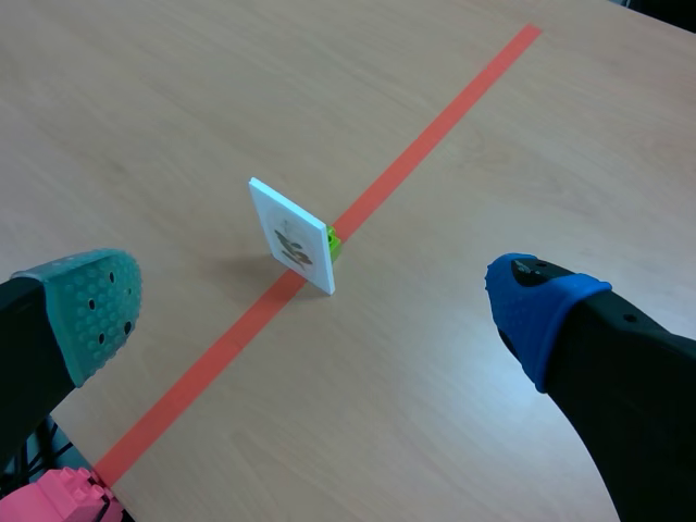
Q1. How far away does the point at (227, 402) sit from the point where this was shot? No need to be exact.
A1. 31 centimetres

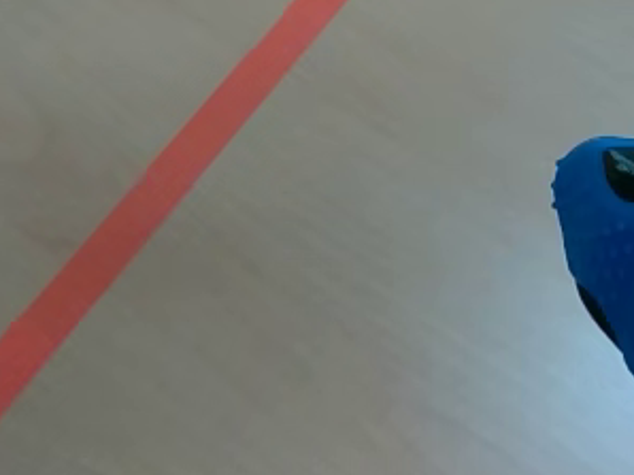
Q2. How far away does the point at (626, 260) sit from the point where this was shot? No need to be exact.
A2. 10 centimetres

